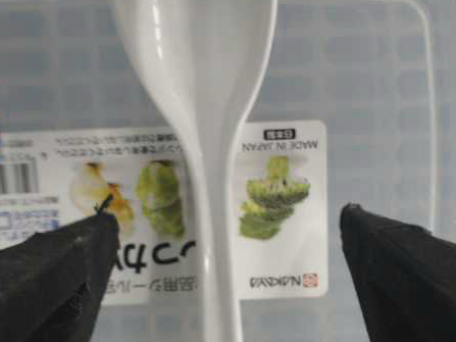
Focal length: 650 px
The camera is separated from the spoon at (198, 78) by 17.7 cm.
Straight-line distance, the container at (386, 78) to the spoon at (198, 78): 5.5 cm.
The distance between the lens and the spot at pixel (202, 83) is 17.7 cm.
